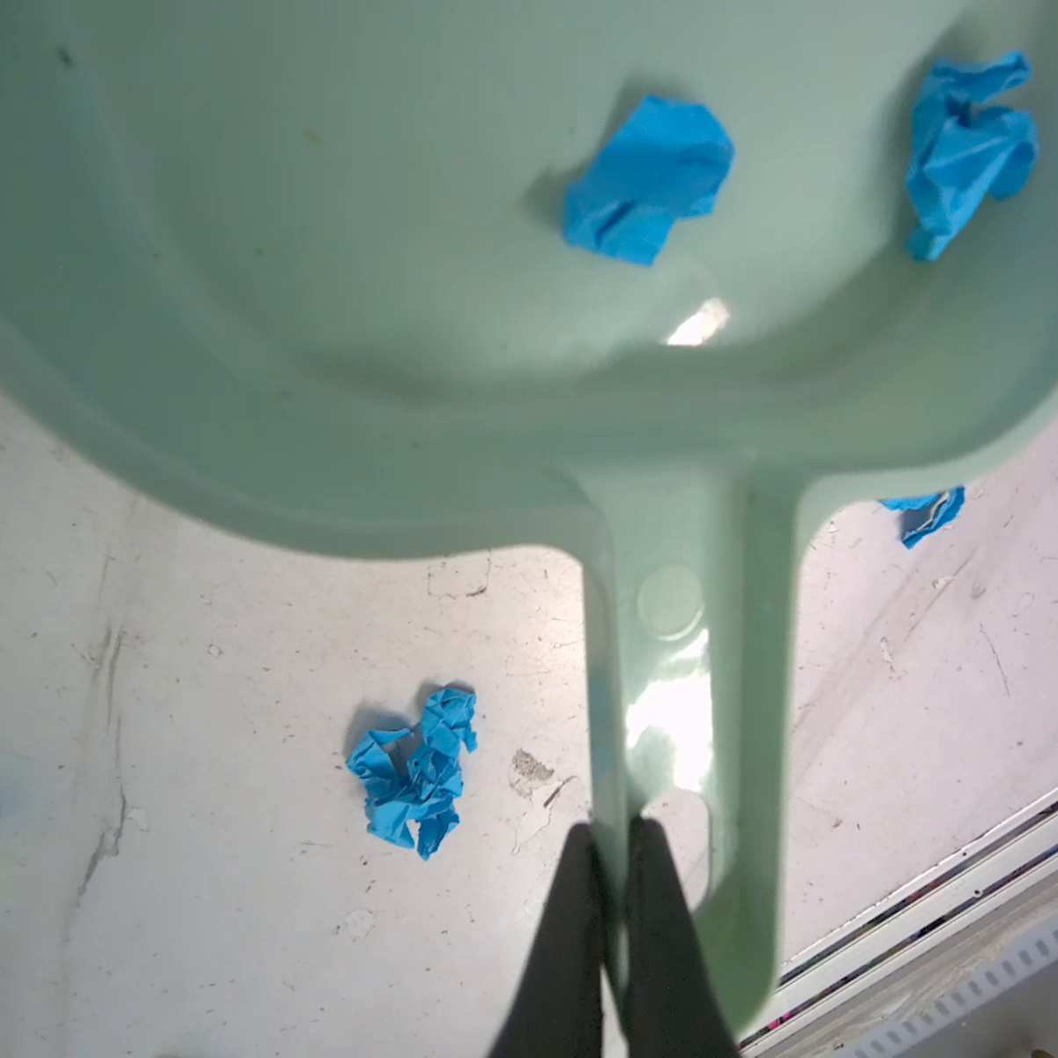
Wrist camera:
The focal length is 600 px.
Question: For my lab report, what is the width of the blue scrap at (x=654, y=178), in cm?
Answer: 1.6 centimeters

